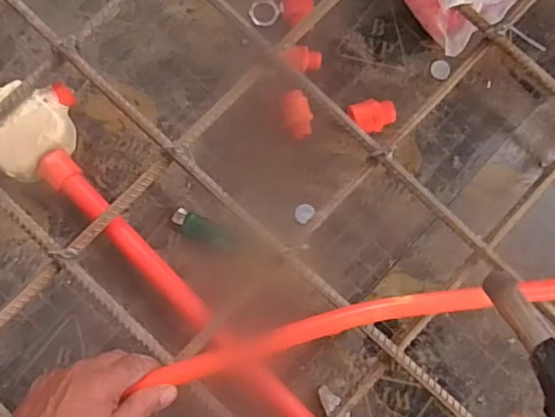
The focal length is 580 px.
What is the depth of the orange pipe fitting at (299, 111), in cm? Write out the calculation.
Opposite edges: (289, 91), (304, 137)
Actual size ≈ 5.4 cm
Apparent size = √((304 − 289)² + (137 − 91)²) = 48 px
Depth = focal length × actual size / apparent size = 580 × 5.4 / 48 = 65.2 cm
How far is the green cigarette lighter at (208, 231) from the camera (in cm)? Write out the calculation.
Opposite edges: (171, 216), (238, 246)
Actual size ≈ 8.0 cm
Apparent size = √((238 − 171)² + (246 − 216)²) = 73 px
Depth = focal length × actual size / apparent size = 580 × 8.0 / 73 = 63.6 cm
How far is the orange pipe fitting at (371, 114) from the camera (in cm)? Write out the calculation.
Opposite edges: (347, 113), (396, 113)
Actual size ≈ 5.5 cm
Apparent size = 396 − 347 = 49 px
Depth = focal length × actual size / apparent size = 580 × 5.5 / 49 = 65.1 cm
